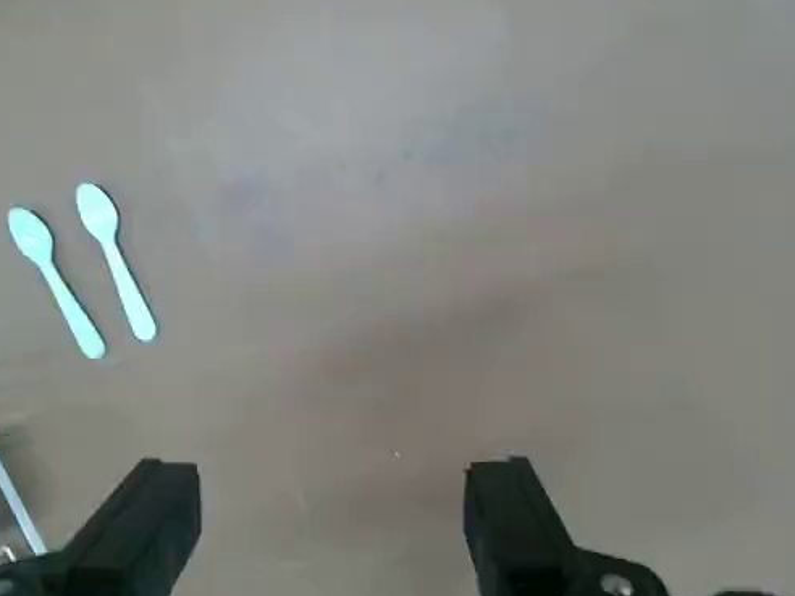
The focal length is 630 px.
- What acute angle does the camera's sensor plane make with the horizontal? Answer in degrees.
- 12°
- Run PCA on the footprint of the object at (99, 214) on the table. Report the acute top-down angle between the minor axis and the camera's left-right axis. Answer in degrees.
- 16°
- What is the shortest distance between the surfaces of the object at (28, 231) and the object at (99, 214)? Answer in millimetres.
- 31 mm
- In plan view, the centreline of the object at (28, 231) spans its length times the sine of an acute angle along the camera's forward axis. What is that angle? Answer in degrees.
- 63°
